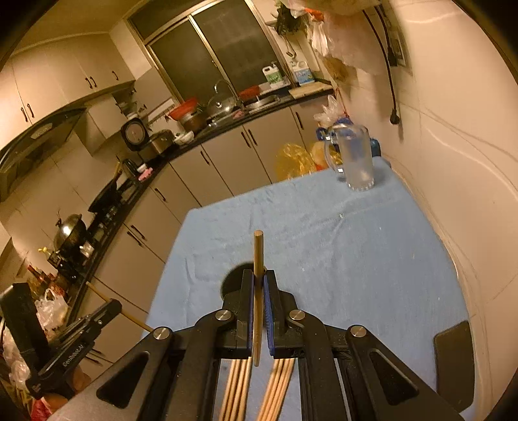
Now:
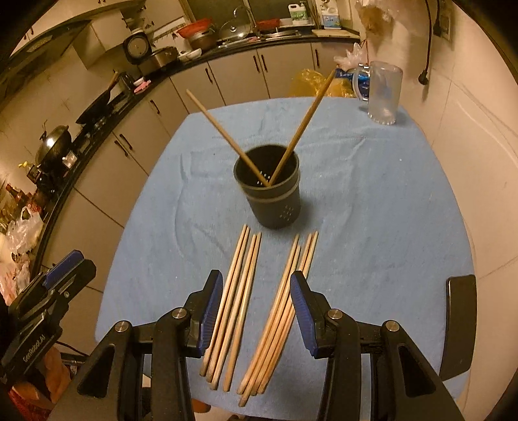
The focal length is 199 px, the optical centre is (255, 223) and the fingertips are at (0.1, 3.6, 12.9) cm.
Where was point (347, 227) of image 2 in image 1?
[328, 315]
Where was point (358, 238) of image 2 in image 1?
[339, 321]
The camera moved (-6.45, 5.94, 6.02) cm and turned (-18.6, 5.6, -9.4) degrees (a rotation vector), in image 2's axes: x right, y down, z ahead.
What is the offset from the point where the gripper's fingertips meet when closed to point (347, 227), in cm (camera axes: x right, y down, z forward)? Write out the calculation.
Same point in image 1: (328, 315)
Lens distortion: significant, but it mostly cancels in the depth
Without the rotation = (328, 315) rotated by (18.6, -5.6, 9.4) degrees = (292, 251)
Parallax in x = 292 − 347 = -55 px
Pixels from centre = 292 − 255 = 37 px
Depth = (focal length × move right − pixels from centre × move ahead) ÷ parallax = (199 × (-6.45) − 37 × 6.02) ÷ (-55) = (-1283.55 − 222.74) ÷ (-55) = -1506.29 ÷ (-55) = 27.4 cm
Right of the camera ≈ 13.8 cm
Down from the camera ≈ 0.7 cm
From the fingertips = (right, down, depth) − fingertips = (13.8, 0.7, 27.4) − (0.1, 3.6, 12.9) = (13.7, -2.9, 14.5) cm
Between the fingers? no
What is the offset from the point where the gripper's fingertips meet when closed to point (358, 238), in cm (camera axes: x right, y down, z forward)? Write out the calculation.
Same point in image 1: (339, 321)
Lens distortion: significant, but it mostly cancels in the depth
Without the rotation = (339, 321) rotated by (18.6, -5.6, 9.4) degrees = (300, 257)
Parallax in x = 300 − 358 = -58 px
Pixels from centre = 300 − 255 = 45 px
Depth = (focal length × move right − pixels from centre × move ahead) ÷ parallax = (199 × (-6.45) − 45 × 6.02) ÷ (-58) = (-1283.55 − 270.9) ÷ (-58) = -1554.45 ÷ (-58) = 26.8 cm
Right of the camera ≈ 15.3 cm
Down from the camera ≈ 2.3 cm
From the fingertips = (right, down, depth) − fingertips = (15.3, 2.3, 26.8) − (0.1, 3.6, 12.9) = (15.2, -1.3, 13.9) cm
Between the fingers? no
